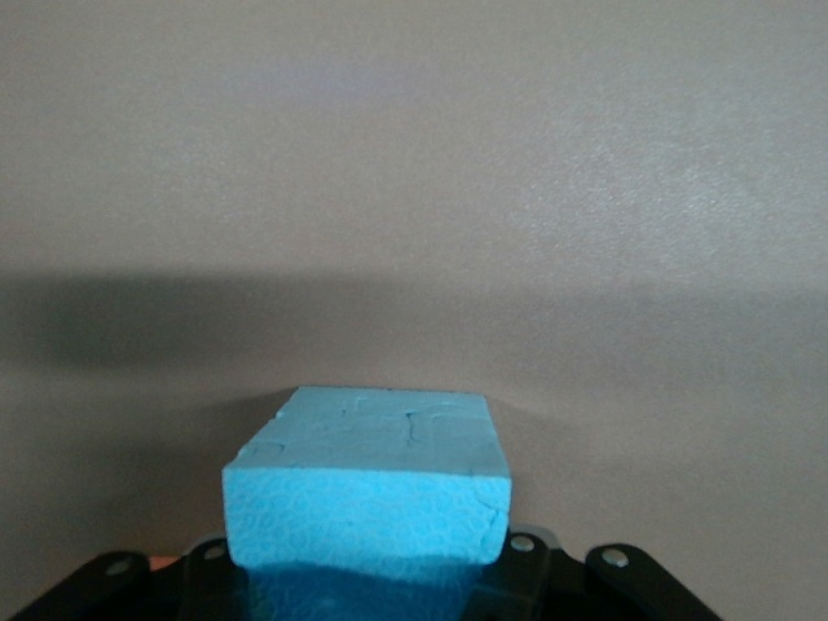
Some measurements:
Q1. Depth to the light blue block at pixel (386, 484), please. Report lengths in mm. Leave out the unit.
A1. 102

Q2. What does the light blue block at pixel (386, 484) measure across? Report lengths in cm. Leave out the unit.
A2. 6

